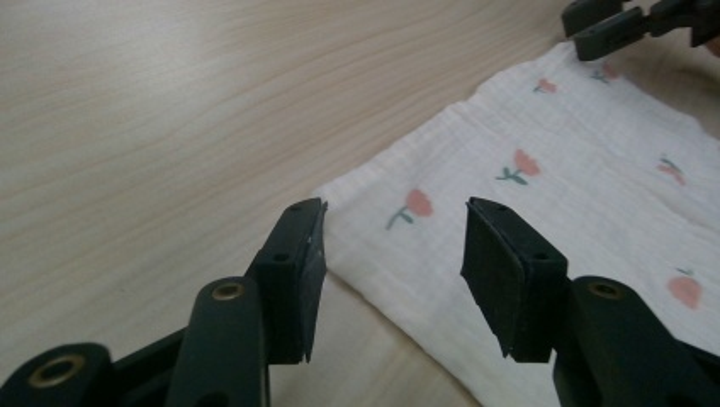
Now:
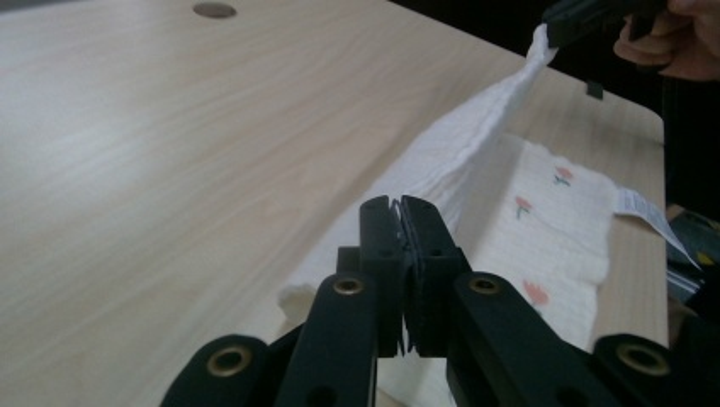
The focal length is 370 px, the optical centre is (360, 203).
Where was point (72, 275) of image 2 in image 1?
[236, 252]
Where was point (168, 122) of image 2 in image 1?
[331, 55]
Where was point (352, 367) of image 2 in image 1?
on the gripper
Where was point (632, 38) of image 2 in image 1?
out of view
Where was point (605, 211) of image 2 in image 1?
out of view
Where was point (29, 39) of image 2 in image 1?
out of view
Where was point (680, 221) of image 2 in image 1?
out of view
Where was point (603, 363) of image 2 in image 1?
on the gripper
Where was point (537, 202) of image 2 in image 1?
out of view
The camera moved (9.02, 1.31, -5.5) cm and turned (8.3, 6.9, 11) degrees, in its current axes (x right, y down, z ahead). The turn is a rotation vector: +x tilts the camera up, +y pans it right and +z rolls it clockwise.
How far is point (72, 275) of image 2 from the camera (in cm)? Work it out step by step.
Same point in image 1: (236, 252)
Lens distortion: small
Corrected for the turn = (236, 252) rotated by (-8.3, -6.9, -11) degrees = (197, 341)
Shift in x = 197 - 72 = 125 px
Pixels from centre = 197 - 360 = -163 px
Depth = (focal length × move right - pixels from centre × move ahead) / shift = (370 × 9.02 - (-163) × (-5.5)) / 125 = (3337.4 - 896.5) / 125 = 2440.9 / 125 = 19.5 cm
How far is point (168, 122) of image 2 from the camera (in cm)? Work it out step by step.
Same point in image 1: (331, 55)
Lens distortion: small
Corrected for the turn = (331, 55) rotated by (-8.3, -6.9, -11) degrees = (266, 124)
Shift in x = 266 - 168 = 98 px
Pixels from centre = 266 - 360 = -94 px
Depth = (focal length × move right - pixels from centre × move ahead) / shift = (370 × 9.02 - (-94) × (-5.5)) / 98 = (3337.4 - 517) / 98 = 2820.4 / 98 = 28.8 cm
